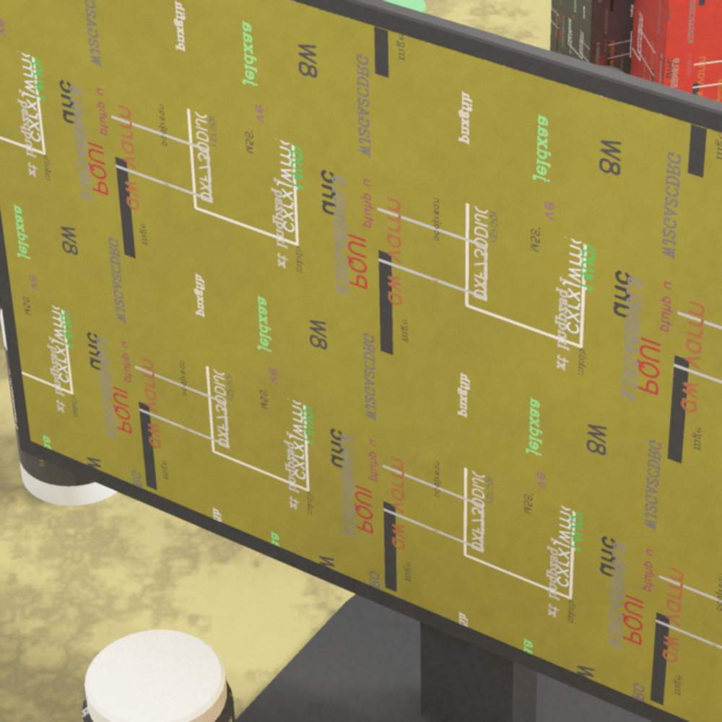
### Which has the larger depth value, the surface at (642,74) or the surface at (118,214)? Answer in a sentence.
The more distant is the surface at (642,74).

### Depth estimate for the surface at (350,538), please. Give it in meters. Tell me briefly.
Somewhere near 1.25 m.

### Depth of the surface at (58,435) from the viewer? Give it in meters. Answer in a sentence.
That's 1.34 m.

